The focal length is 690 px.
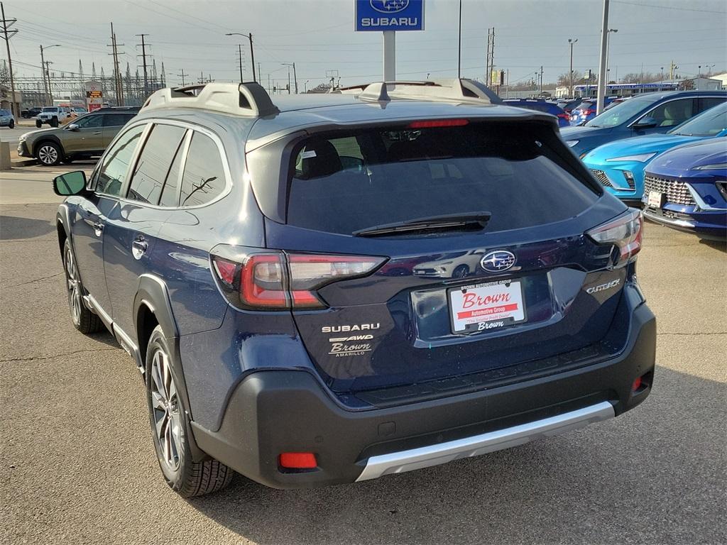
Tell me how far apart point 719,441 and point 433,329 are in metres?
2.00

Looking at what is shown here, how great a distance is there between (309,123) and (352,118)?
196 mm

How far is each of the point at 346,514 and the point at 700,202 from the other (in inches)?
226

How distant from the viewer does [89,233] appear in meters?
4.38

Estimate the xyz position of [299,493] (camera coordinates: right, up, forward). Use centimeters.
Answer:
(-30, -103, 324)

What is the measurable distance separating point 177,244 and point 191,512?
1.19 m

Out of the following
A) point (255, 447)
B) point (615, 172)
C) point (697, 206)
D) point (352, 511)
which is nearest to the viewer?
point (255, 447)

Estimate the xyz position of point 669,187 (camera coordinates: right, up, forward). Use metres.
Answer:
(3.33, 0.92, 7.57)

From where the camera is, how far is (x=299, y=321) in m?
2.41

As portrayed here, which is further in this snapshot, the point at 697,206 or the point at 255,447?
the point at 697,206

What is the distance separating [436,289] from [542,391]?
597mm

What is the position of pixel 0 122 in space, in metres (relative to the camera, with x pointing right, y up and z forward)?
(-33.18, 13.72, 63.50)

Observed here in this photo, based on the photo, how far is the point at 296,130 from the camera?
2635 mm

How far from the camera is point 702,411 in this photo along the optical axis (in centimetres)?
394

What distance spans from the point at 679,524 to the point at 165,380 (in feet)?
7.50

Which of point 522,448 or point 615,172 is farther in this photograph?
point 615,172

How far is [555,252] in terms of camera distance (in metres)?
2.71

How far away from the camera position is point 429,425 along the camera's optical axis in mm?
2506

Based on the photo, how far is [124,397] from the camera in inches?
169

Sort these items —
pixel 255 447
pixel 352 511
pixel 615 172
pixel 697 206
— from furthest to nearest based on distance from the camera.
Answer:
pixel 615 172 > pixel 697 206 > pixel 352 511 > pixel 255 447

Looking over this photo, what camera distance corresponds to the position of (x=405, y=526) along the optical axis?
2939 millimetres

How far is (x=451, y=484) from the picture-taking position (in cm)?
327

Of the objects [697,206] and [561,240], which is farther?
[697,206]
